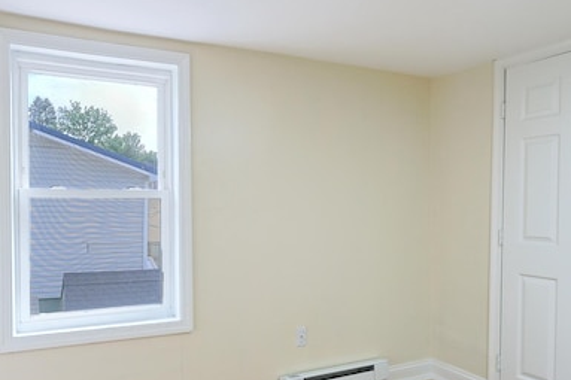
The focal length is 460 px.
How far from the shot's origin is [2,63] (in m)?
2.14

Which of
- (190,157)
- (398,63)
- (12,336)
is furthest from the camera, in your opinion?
(398,63)

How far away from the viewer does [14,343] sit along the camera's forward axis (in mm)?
2110

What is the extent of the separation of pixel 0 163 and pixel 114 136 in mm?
580

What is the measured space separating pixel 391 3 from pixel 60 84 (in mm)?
1711

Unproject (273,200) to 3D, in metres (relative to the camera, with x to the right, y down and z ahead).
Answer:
(-0.08, 0.07, 2.85)

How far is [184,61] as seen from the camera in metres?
2.58

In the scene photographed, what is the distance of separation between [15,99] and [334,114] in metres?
1.88

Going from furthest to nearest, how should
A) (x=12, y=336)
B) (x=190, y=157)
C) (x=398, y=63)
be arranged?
1. (x=398, y=63)
2. (x=190, y=157)
3. (x=12, y=336)

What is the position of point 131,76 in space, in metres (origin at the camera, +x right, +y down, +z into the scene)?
(-0.86, -0.63, 2.54)

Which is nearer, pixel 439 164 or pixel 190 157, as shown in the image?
pixel 190 157

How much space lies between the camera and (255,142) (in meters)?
2.80

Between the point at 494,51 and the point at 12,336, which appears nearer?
the point at 12,336

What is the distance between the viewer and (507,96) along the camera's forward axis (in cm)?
302

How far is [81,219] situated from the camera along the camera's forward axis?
7.83ft

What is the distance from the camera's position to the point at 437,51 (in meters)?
2.89

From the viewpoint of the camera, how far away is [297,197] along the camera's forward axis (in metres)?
2.94

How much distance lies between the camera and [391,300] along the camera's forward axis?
3.30m

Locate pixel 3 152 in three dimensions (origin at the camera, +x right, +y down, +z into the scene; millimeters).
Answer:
(-1352, -177, 2130)

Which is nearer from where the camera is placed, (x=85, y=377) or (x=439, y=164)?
(x=85, y=377)

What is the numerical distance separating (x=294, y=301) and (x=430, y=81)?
1943 mm

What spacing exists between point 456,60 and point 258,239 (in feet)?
5.68

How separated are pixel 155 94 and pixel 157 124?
0.56ft
